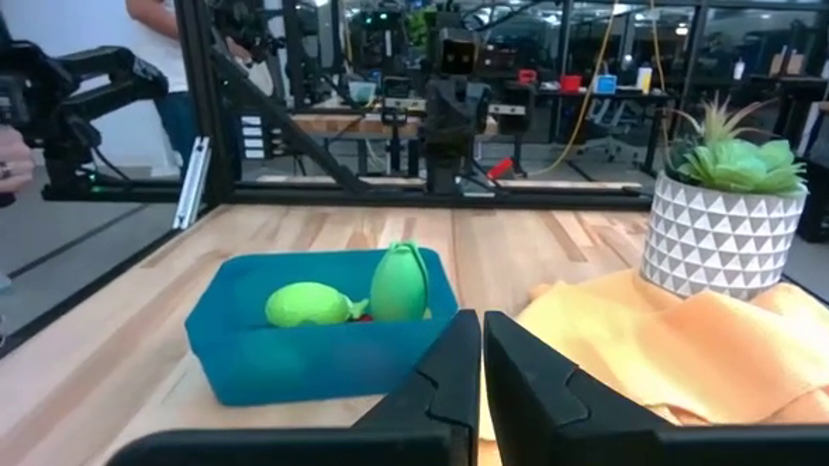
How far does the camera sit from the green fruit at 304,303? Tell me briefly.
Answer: Approximately 35.9 centimetres.
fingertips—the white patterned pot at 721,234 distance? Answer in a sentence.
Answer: The gap is 39.2 centimetres.
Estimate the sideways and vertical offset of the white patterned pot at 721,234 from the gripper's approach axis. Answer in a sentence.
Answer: Shift 23.9 centimetres right and 7.6 centimetres down.
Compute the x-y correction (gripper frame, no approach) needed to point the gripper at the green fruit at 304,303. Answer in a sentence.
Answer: The gripper should go 12.3 centimetres left and 10.8 centimetres down.
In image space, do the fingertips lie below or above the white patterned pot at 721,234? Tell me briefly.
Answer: The fingertips appear below the white patterned pot at 721,234 in the image.
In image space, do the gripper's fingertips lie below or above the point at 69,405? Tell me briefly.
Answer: The gripper's fingertips appear above the point at 69,405 in the photo.
